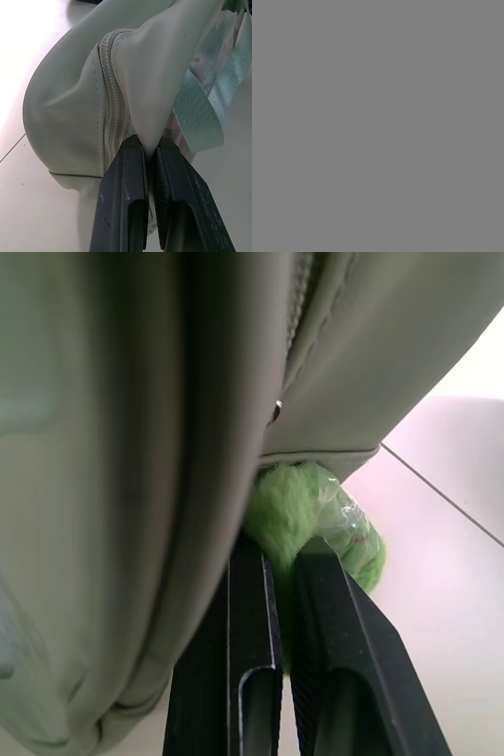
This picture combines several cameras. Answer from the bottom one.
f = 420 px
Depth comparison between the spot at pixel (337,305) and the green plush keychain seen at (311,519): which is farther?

green plush keychain seen at (311,519)

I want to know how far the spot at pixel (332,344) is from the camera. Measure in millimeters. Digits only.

67

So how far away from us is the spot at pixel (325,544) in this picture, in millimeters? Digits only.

77

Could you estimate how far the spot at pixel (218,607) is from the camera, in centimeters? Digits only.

6.5

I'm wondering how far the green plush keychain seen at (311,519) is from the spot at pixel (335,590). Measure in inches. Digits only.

0.7

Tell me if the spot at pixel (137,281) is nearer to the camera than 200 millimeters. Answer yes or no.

yes

